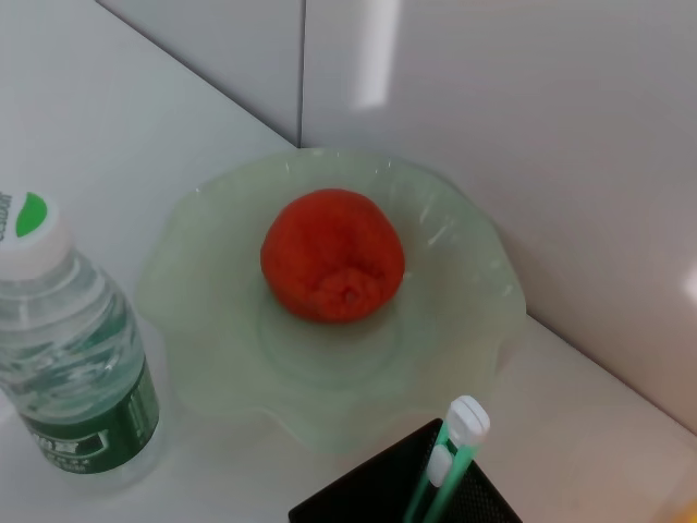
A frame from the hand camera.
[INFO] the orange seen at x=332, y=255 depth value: 392 mm.
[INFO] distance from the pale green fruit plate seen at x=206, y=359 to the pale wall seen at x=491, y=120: 222 mm.
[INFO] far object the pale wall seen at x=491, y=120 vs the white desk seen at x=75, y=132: The white desk.
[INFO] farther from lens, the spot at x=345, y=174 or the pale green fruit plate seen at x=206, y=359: The spot at x=345, y=174.
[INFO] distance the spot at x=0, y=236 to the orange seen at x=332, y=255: 199 mm.
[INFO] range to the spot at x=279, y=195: 438 mm.
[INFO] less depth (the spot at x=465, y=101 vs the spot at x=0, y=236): The spot at x=0, y=236.
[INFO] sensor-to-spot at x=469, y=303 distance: 423 mm.
